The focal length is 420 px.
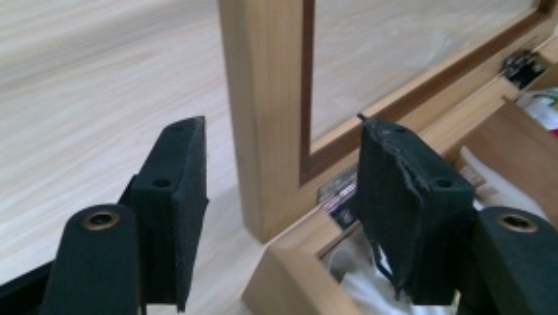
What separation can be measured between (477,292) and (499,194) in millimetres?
144

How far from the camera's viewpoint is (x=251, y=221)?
0.152 meters

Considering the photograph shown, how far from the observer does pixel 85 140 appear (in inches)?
9.49

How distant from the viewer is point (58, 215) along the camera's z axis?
0.215 metres

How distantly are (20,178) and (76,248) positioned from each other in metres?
0.193

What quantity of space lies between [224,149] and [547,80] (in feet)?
0.646

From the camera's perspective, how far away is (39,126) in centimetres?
23.9

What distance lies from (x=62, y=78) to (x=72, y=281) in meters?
0.243

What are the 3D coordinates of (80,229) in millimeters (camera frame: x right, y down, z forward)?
(-32, 12, 66)

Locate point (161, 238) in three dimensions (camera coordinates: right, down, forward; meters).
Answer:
(-0.021, 0.015, 0.075)

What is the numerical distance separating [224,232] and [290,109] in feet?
0.407

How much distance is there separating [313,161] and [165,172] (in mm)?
83

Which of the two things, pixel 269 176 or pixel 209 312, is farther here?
pixel 209 312

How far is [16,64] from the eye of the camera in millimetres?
258

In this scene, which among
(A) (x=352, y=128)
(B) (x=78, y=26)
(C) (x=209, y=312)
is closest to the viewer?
(A) (x=352, y=128)

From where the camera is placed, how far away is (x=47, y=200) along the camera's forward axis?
8.58 inches

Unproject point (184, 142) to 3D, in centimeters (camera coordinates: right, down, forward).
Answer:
(-2.0, -0.3, 8.9)

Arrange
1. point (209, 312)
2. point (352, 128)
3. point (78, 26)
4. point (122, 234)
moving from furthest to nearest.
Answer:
1. point (78, 26)
2. point (209, 312)
3. point (352, 128)
4. point (122, 234)

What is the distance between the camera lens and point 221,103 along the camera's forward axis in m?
0.275

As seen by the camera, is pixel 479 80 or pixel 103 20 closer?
pixel 479 80

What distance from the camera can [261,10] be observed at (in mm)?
96

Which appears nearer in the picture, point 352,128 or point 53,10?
point 352,128

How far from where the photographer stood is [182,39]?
0.299 m
